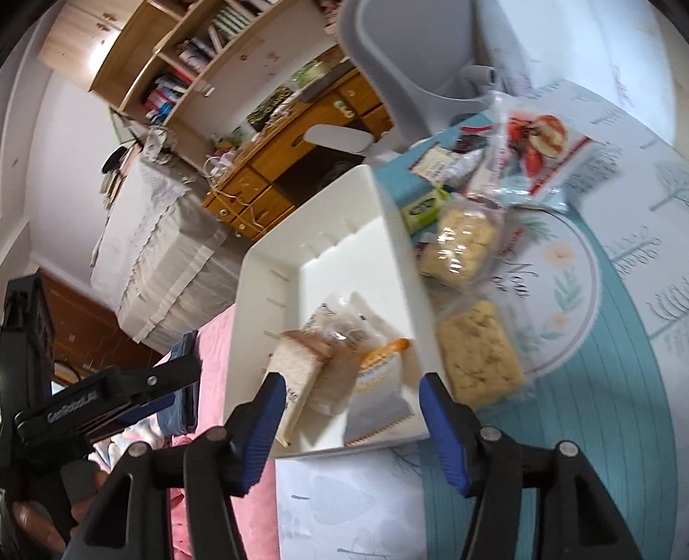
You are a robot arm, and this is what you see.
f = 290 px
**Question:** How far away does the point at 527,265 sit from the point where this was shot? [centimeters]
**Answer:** About 23.4 centimeters

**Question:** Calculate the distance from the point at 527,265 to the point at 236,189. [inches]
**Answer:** About 48.9 inches

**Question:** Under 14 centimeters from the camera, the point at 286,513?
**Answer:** Nope

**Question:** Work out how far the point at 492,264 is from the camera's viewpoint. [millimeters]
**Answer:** About 259 millimeters

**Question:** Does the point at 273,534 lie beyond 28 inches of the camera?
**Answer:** Nope

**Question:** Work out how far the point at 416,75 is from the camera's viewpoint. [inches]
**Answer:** About 16.8 inches

